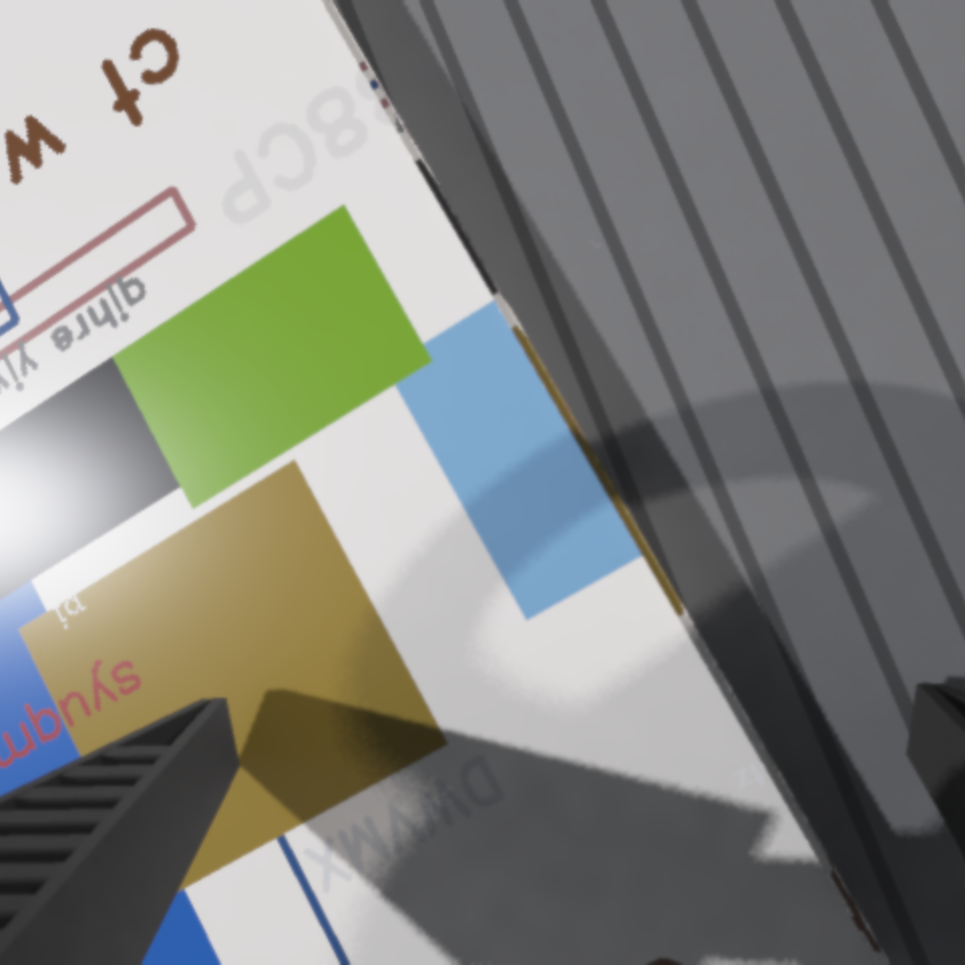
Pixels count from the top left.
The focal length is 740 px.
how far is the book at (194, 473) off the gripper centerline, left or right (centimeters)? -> 5.3 cm left
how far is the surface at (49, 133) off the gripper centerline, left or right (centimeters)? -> 7.6 cm left
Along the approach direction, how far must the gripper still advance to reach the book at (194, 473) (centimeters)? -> ~1.6 cm
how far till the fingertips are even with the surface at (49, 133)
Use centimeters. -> ~3.5 cm
